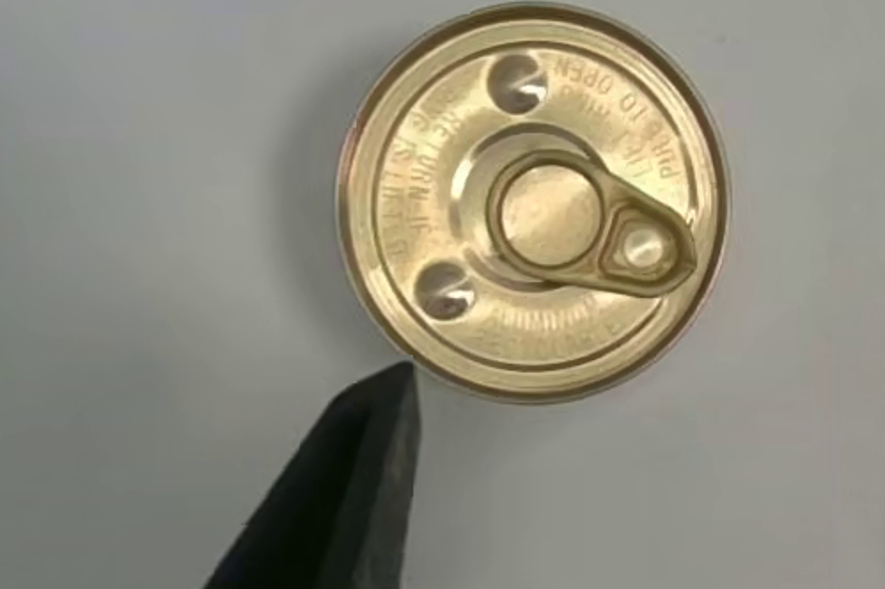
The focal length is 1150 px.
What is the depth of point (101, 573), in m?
0.239
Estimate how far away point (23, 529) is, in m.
0.240
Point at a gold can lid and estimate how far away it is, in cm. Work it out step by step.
Pixel: (532, 165)
Edges: (533, 4), (533, 400)
Apparent size = 400 - 4 = 396 px
True size: about 6.6 cm
Distance from the camera = focal length * true size / apparent size = 1150 * 6.6 / 396 = 19.2 cm
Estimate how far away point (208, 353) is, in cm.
23.5
